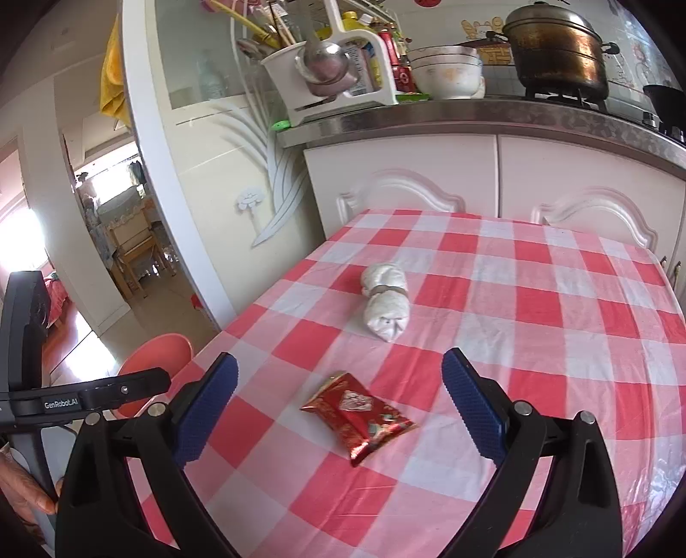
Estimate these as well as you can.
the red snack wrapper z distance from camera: 16.6 cm
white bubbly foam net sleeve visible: False
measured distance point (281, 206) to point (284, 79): 31.2 cm
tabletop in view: True
